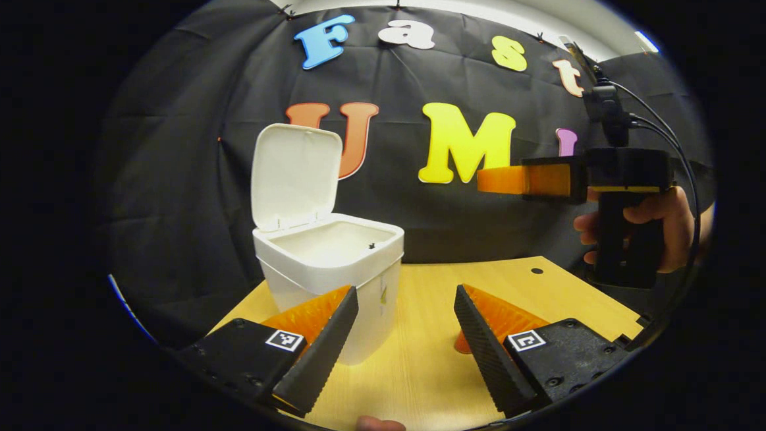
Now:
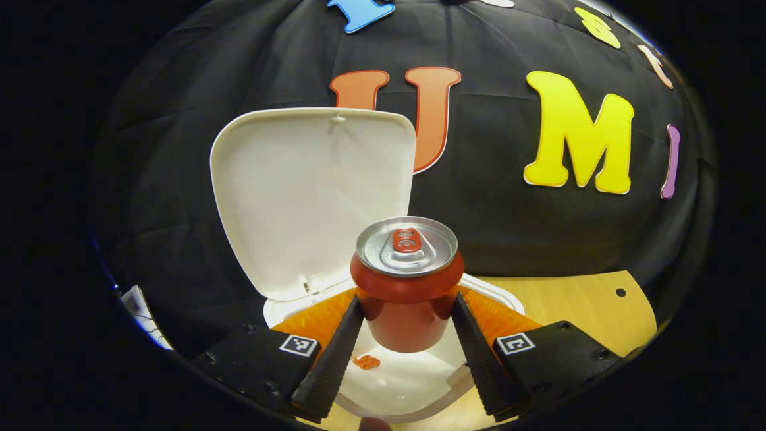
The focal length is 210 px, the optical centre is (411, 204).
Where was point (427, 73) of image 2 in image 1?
[355, 107]
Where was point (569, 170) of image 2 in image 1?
[453, 171]
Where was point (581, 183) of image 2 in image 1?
[465, 180]
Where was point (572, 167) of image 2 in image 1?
[455, 169]
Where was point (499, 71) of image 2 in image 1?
[405, 104]
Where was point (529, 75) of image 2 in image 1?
[425, 106]
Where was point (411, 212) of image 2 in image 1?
[336, 208]
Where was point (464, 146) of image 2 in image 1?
[375, 158]
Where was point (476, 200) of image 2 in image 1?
[385, 195]
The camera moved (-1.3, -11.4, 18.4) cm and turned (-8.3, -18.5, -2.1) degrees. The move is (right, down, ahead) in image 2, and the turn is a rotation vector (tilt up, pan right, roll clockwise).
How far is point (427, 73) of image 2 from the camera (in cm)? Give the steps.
Match in image 1: (355, 107)
Lens distortion: too large to triangulate
Depth by eye ≈ 37.7 cm
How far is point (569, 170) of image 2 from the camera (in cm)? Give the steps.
Match in image 1: (453, 171)
Lens distortion: too large to triangulate
Depth by eye ≈ 37.8 cm
